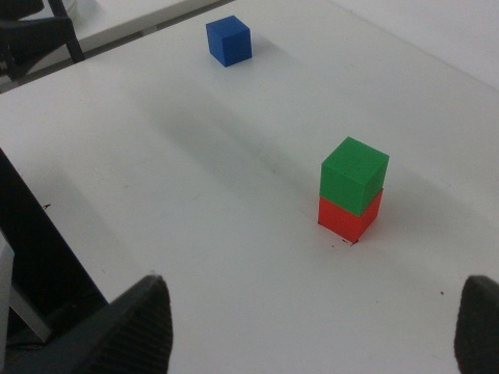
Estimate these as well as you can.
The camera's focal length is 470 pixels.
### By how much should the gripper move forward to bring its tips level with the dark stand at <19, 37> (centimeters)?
Approximately 31.3cm.

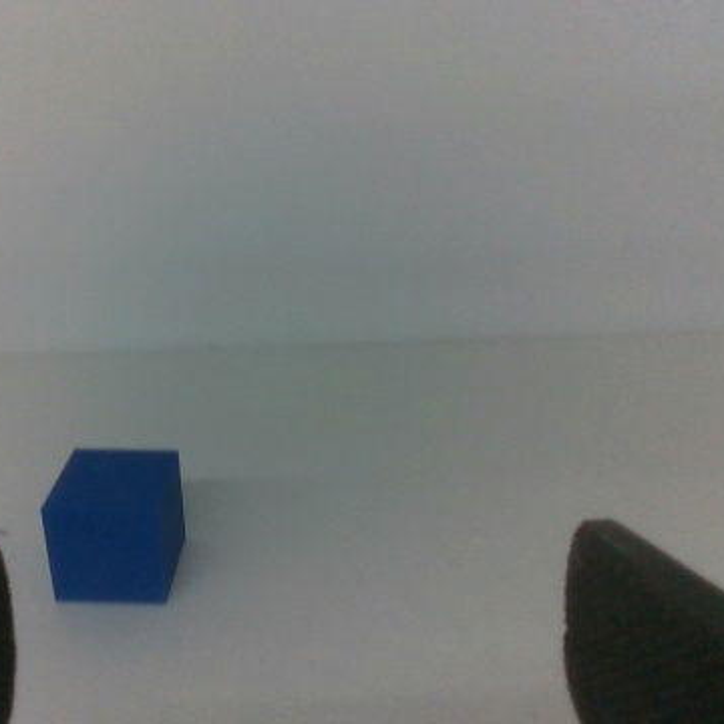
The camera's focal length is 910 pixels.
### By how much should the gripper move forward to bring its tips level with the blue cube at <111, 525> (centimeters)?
Approximately 23.5cm.

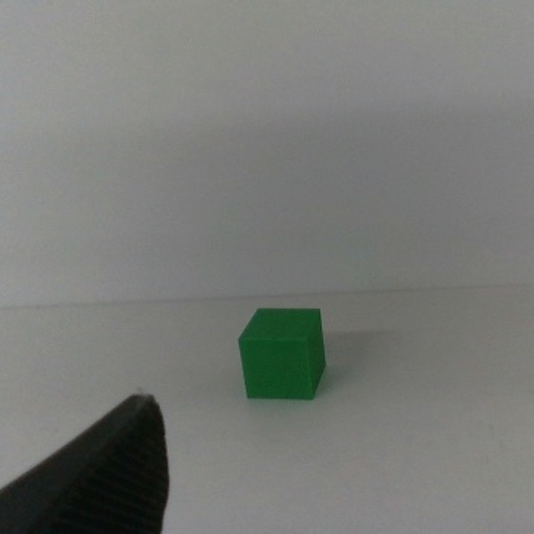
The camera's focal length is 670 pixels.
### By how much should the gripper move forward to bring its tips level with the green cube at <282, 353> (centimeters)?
Approximately 32.8cm.

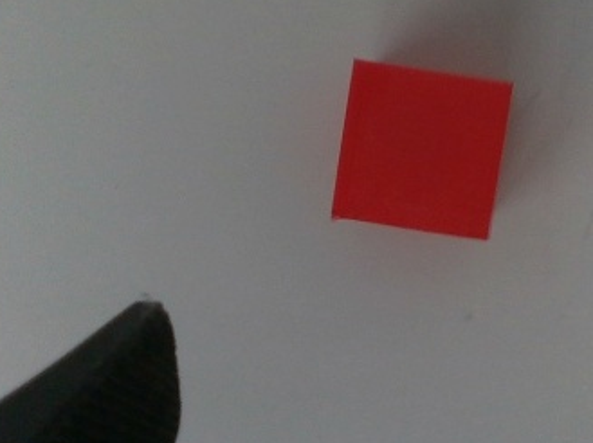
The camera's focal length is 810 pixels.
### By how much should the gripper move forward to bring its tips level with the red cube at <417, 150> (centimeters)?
Approximately 13.7cm.

